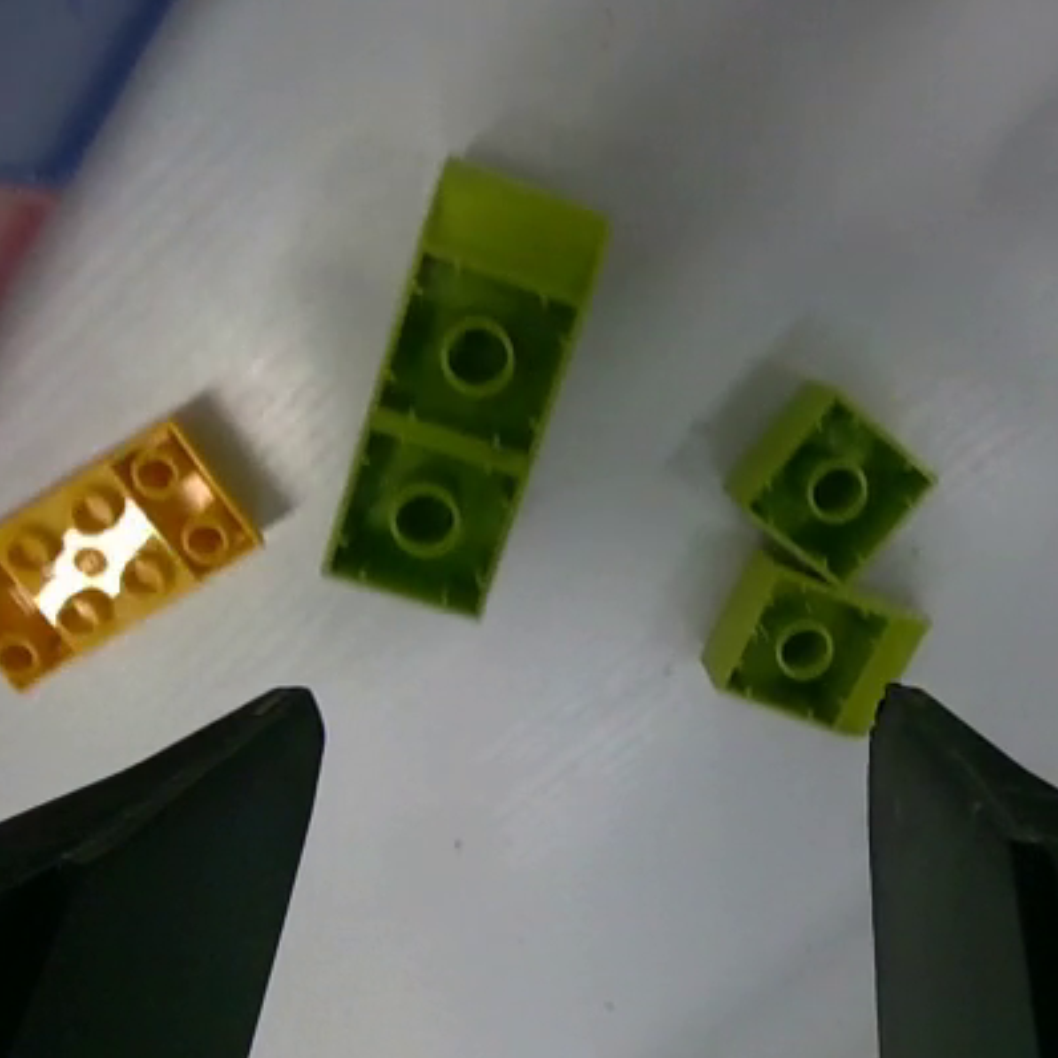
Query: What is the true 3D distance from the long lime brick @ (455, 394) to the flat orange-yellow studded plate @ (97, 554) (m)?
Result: They're about 0.084 metres apart.
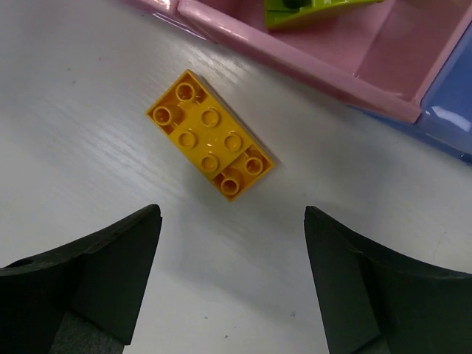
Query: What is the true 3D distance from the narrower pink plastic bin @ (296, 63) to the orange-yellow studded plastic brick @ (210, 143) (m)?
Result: They're about 0.075 metres apart.
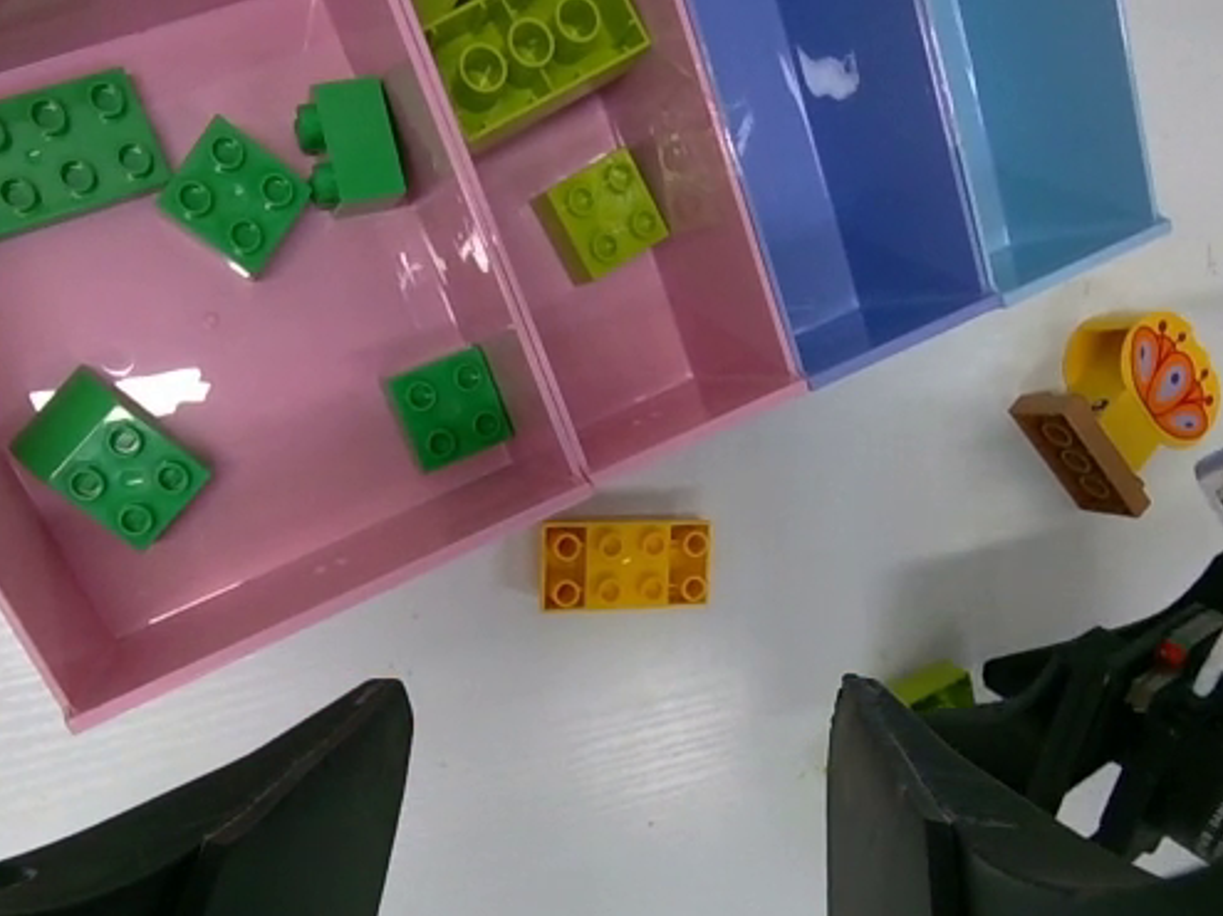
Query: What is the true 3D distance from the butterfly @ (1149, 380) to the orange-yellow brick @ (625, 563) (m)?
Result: They're about 0.232 metres apart.
